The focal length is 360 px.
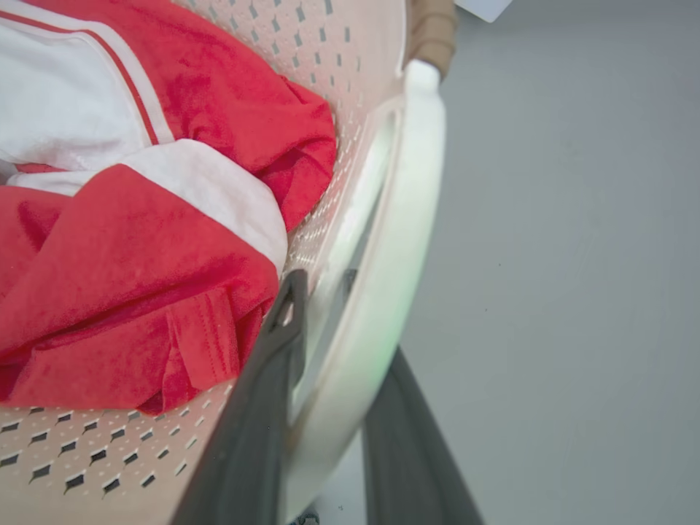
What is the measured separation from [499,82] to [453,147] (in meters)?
0.10

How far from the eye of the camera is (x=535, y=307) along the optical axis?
421mm

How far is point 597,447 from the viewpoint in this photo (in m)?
0.42

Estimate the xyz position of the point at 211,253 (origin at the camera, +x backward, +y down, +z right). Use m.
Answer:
(-0.168, -0.004, -0.067)

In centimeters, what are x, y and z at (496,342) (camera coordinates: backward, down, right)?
(-40.9, 8.7, 15.9)

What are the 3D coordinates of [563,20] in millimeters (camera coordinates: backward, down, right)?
(-455, -299, 263)

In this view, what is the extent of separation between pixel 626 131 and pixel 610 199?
0.09 metres

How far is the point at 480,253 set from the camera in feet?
1.40

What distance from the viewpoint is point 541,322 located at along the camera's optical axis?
0.42m

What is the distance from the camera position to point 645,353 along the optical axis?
1.449ft

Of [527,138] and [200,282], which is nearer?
[200,282]

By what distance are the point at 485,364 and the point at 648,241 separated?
0.864 ft

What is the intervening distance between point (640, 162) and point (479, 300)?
0.28 m

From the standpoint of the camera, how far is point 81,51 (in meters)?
0.17

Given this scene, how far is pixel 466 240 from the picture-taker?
1.407 ft

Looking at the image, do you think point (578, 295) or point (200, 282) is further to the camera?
point (578, 295)

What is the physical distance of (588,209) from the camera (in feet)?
1.48

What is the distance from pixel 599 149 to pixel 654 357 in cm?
25.5

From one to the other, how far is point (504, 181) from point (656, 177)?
19.8cm

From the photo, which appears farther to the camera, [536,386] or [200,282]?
[536,386]

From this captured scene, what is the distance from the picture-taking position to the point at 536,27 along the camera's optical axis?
1.476ft
